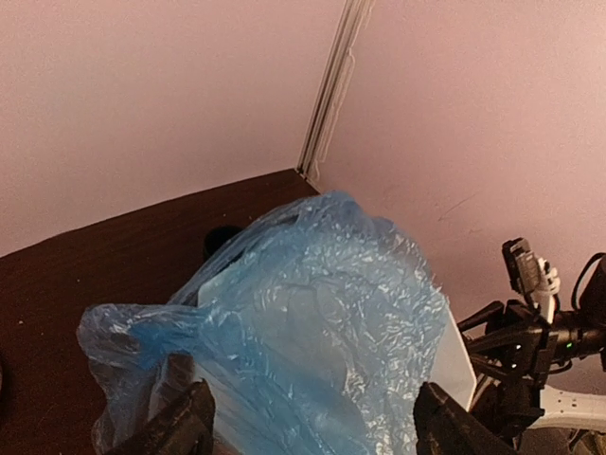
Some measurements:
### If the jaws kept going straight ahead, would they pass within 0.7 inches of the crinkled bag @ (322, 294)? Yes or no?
no

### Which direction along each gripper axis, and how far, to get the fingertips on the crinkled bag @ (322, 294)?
right 0.2 inches, down 1.6 inches and forward 4.8 inches

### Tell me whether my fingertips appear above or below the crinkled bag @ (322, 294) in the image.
below

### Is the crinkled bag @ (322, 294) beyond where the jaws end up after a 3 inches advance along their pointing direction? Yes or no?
yes

